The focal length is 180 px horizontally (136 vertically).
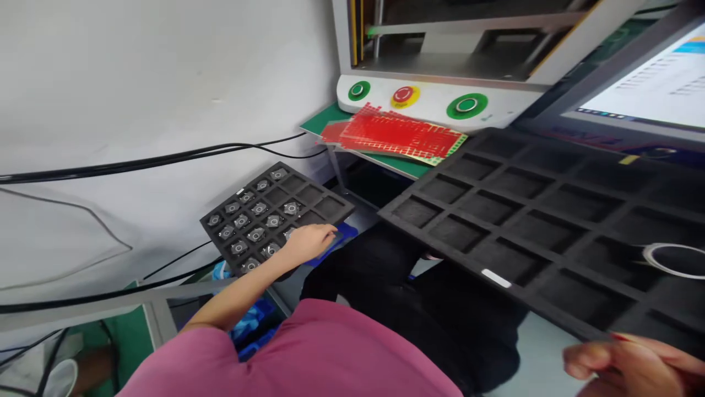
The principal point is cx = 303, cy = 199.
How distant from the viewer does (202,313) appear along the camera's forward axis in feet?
0.925

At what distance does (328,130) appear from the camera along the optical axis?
49.5cm

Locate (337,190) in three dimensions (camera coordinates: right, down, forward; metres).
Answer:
(0.210, -0.074, 1.097)

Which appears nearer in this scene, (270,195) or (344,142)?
(344,142)

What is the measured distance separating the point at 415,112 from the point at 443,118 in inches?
2.35

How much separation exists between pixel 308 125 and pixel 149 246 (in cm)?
81.1

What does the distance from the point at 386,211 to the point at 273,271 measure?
241 mm

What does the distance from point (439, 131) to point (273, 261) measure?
1.557 feet

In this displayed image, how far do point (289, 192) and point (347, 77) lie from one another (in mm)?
429

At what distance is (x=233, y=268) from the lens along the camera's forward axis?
17.64 inches

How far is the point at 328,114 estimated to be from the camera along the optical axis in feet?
1.766

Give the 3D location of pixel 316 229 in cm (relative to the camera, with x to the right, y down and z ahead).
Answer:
(2.3, 7.3, 32.4)

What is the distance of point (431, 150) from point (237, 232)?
1.723 ft

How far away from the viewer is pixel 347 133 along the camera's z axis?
0.447 metres

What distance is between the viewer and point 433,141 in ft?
1.190

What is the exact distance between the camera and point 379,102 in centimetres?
42.8

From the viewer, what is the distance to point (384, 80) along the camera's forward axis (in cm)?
41.3

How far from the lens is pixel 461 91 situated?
0.341 meters

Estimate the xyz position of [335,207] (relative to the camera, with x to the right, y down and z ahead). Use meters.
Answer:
(0.082, 0.027, 0.446)
